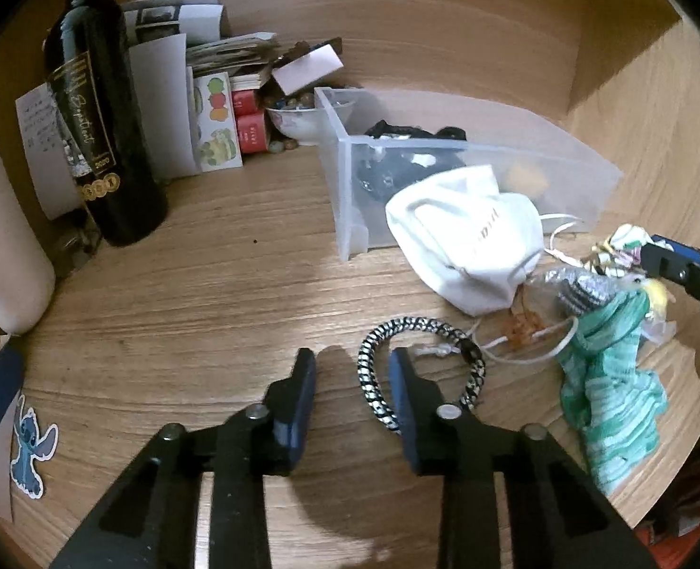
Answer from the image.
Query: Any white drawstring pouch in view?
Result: Yes
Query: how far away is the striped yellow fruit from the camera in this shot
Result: Can't see any striped yellow fruit
